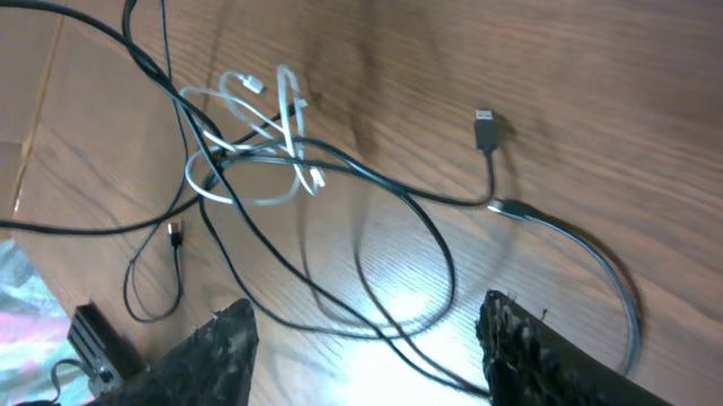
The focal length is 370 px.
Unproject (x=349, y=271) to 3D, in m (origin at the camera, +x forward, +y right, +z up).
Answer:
(0.350, -0.008, -0.067)

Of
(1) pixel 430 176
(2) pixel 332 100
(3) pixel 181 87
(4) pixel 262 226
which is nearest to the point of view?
(1) pixel 430 176

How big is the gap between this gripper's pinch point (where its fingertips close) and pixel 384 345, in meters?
0.254

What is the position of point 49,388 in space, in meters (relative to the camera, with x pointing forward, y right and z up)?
(1.024, -0.870, -0.528)

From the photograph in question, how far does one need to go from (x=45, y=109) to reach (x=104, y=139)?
0.782 ft

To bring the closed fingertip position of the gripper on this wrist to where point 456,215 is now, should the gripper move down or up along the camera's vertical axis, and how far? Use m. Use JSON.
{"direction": "up", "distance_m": 0.023}

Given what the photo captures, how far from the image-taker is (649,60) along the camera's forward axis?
0.243 m

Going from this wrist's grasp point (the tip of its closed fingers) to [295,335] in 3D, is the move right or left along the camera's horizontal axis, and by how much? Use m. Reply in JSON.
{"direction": "left", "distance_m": 0.065}

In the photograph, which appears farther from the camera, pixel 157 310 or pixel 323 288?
pixel 157 310

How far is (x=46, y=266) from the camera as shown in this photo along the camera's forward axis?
67.4 centimetres

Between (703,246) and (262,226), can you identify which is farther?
(262,226)

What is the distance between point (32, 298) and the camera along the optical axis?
2.866 ft

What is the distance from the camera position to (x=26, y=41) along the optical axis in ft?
2.180

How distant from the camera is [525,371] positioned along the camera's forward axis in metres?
0.070

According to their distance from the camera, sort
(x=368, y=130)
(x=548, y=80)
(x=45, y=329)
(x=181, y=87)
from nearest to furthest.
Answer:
(x=548, y=80) < (x=368, y=130) < (x=181, y=87) < (x=45, y=329)

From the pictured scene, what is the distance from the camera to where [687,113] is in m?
0.232

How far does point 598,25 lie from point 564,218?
0.457 ft

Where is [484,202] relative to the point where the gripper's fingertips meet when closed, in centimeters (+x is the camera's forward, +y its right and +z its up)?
(19.7, 10.0, 3.4)

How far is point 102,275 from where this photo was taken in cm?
57.5

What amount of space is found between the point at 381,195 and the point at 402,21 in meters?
0.160

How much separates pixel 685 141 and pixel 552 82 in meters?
0.090

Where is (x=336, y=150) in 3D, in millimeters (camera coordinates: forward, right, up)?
(360, -21, 50)

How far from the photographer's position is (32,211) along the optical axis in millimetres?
713

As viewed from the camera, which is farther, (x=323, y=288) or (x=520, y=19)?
(x=323, y=288)

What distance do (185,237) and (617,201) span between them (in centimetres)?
46.3

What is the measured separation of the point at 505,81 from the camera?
0.942 ft

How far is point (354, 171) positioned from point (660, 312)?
0.252 meters
